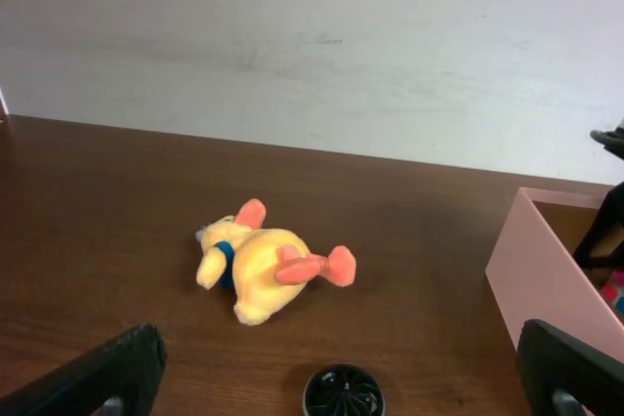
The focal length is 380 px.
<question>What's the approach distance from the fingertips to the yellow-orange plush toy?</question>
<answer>Along where the gripper points, the separation between its tips and the yellow-orange plush toy is 6.9 inches.</answer>
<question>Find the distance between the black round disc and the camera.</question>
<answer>The image puts the black round disc at a depth of 9.4 inches.</answer>
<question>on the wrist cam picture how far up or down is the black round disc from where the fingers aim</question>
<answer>Aligning the fingers with the black round disc, as seen in the wrist camera, takes a vertical move of 5.5 inches down.</answer>
